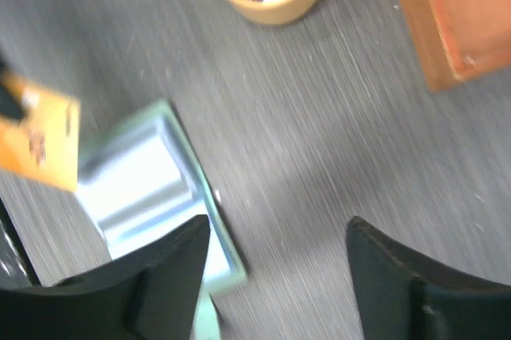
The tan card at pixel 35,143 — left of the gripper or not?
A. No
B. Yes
B
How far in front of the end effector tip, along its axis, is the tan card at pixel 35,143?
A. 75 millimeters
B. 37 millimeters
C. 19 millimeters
A
